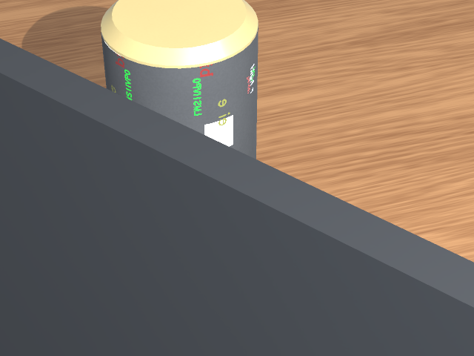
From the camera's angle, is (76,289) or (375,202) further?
(375,202)

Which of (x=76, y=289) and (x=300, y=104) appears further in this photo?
(x=300, y=104)

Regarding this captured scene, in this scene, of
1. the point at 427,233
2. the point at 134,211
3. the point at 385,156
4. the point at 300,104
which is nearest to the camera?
the point at 134,211

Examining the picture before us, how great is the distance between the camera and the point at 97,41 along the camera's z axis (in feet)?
1.910

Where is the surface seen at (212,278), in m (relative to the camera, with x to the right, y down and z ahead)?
(-0.006, 0.023, 0.238)

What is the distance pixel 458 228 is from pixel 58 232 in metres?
0.239

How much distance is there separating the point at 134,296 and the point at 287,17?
364 mm

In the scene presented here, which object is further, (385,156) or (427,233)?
(385,156)

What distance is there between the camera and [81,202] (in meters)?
0.257

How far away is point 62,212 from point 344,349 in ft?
0.282

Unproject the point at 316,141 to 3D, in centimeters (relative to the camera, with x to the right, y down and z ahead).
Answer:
(3.9, -1.8, 51.0)

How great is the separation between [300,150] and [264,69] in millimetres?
73

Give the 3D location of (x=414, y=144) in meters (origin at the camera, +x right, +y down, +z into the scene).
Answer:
(0.088, -0.017, 0.508)

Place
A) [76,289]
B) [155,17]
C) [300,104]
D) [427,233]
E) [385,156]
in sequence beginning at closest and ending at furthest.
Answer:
[76,289]
[155,17]
[427,233]
[385,156]
[300,104]

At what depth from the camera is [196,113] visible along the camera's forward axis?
339mm

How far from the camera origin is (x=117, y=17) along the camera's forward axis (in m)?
0.342

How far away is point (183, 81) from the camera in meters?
0.330

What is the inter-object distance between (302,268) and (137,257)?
2.14 inches

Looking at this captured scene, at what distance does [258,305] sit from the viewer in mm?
232

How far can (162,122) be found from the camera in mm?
234

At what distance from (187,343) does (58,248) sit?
0.045m

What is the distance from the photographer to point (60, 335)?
303 millimetres

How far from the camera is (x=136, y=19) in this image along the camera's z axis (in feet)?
1.117
